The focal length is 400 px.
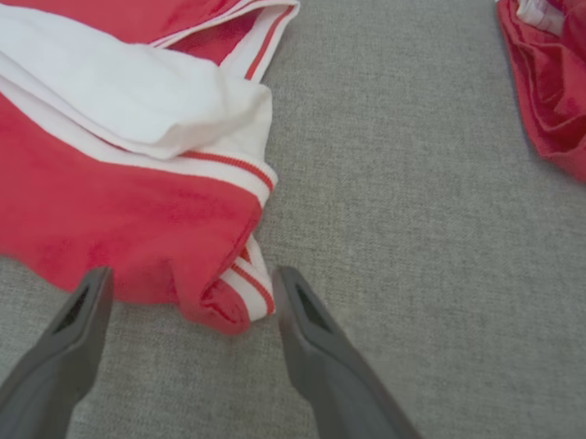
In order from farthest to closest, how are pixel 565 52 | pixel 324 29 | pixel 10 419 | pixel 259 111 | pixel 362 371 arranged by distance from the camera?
1. pixel 324 29
2. pixel 565 52
3. pixel 259 111
4. pixel 362 371
5. pixel 10 419

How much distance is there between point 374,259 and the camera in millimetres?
138

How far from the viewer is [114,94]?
0.412ft

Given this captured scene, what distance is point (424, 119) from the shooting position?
17.6 centimetres

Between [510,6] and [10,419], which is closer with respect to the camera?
[10,419]

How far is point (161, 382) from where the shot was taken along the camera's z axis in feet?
0.36

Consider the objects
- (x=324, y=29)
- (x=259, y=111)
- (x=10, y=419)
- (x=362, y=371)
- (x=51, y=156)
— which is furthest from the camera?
(x=324, y=29)

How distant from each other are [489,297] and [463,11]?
0.16 meters

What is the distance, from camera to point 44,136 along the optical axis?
0.424 ft

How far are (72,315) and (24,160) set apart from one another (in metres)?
0.08

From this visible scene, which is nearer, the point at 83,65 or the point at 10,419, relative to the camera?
the point at 10,419

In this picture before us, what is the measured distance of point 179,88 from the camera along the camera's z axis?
129mm

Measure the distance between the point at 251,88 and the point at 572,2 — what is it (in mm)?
146

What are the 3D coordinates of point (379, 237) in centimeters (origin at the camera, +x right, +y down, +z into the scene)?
(2.7, 0.6, 14.2)

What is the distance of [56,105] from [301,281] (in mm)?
103

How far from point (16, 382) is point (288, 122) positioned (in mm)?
132

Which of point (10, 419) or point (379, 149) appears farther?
point (379, 149)

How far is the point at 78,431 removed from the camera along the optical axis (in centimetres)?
9.9

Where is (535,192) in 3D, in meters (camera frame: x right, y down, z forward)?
(0.084, -0.009, 0.162)

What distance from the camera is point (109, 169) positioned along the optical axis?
0.399 ft

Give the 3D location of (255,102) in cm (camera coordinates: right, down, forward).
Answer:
(-1.4, -4.2, 14.5)

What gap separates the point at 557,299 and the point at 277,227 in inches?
3.51

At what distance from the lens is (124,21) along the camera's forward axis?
18.7cm
